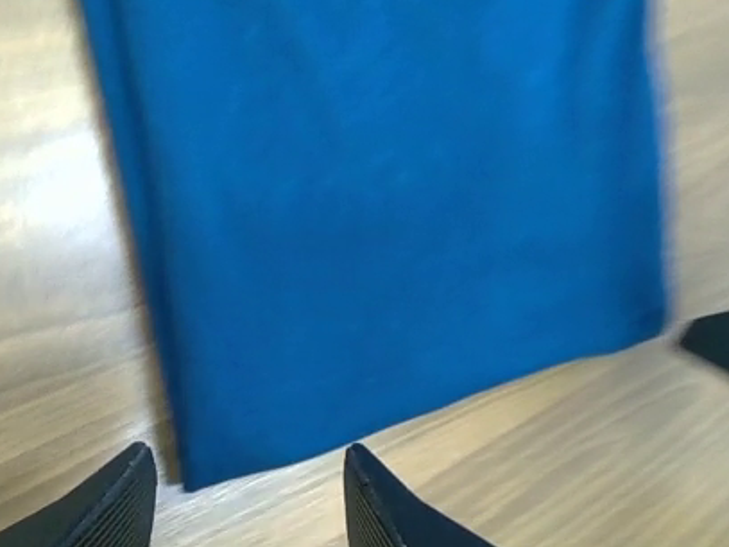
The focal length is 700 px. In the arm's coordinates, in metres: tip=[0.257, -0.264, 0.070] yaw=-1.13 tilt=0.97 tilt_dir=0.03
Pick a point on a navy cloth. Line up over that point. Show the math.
Navy cloth: at (387, 153)
Going straight down, the gripper lands at: (153, 437)
Gap right in the picture ~ 0.074 m
Gap up in the picture ~ 0.088 m
Picture right, in the arm's axes = (cos(yaw), sin(yaw)) = (cos(-1.13), sin(-1.13)) = (0.427, -0.904)
Picture up, in the arm's axes = (-sin(yaw), cos(yaw)) = (0.904, 0.427)
Move = gap right * picture right + gap up * picture up = 0.074 * (0.427, -0.904) + 0.088 * (0.904, 0.427) = (0.111, -0.029) m
Target = tip + move = (0.257, -0.264) + (0.111, -0.029) = (0.368, -0.293) m
Distance to move = sqrt(0.111**2 + (-0.029)**2) = 0.115 m
Lined up to begin with (within 0.02 m)? 0.115 >= 0.02, so no
